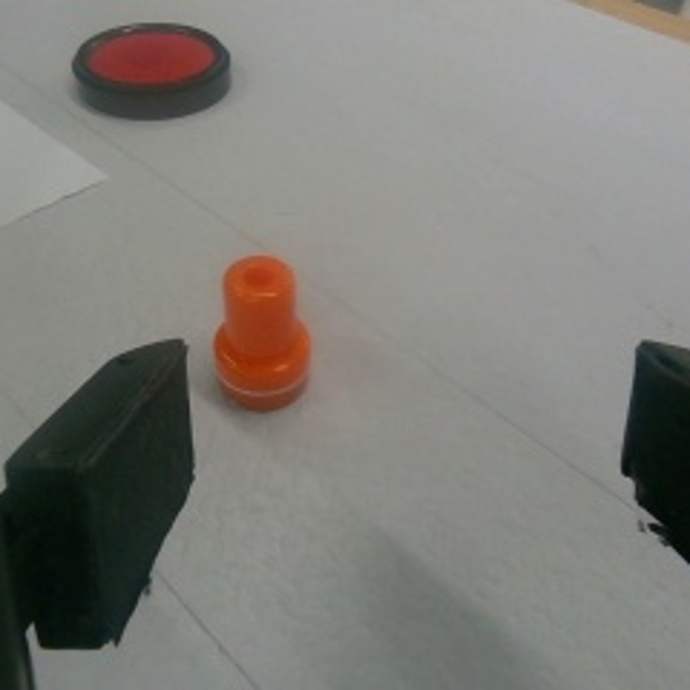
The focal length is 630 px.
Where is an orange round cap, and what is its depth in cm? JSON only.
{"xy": [263, 337], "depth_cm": 15.6}
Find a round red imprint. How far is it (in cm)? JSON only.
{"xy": [136, 58], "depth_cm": 27.9}
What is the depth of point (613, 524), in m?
0.155
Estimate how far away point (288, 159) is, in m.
0.253
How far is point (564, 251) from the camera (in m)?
0.224
